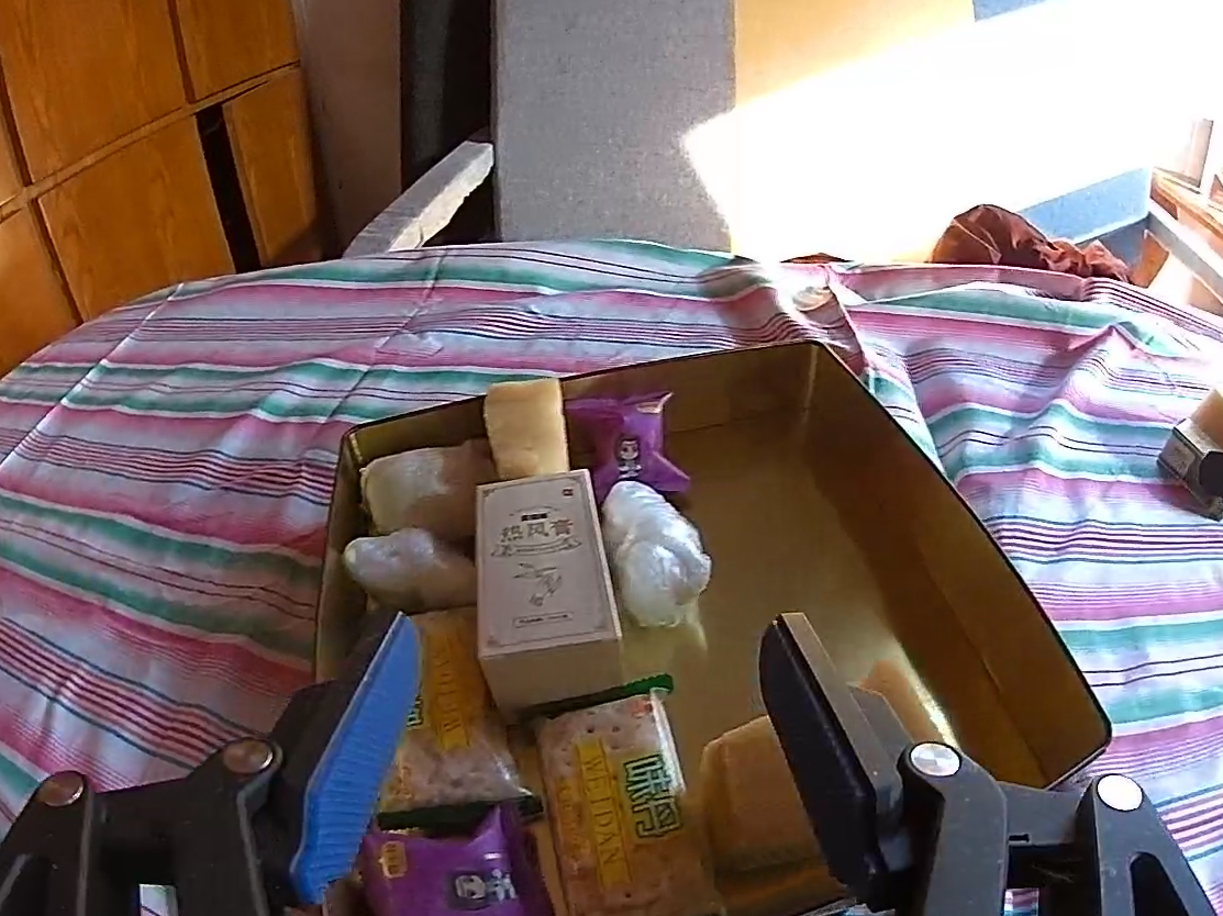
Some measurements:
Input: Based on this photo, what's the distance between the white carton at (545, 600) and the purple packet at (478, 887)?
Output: 4.3 inches
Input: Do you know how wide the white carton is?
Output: 2.0 inches
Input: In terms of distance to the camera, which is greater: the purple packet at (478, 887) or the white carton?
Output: The white carton
